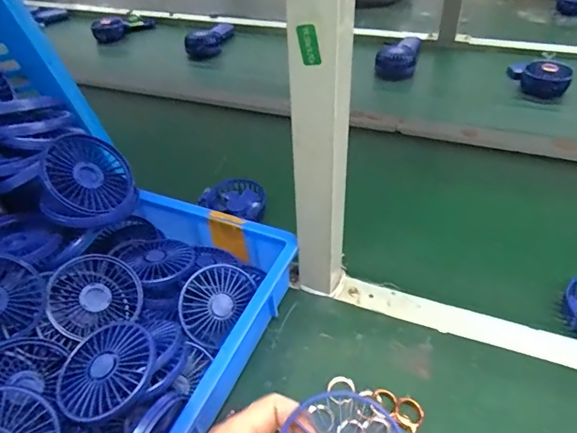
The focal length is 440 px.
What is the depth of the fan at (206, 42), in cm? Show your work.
Edges: (184, 47), (234, 32)
True size ~ 13.4 cm
Size in pixels = sqrt((234 - 184)**2 + (47 - 32)**2) = 52 px
Distance from the camera = focal length * true size / size in pixels = 440 * 13.4 / 52 = 113.4 cm
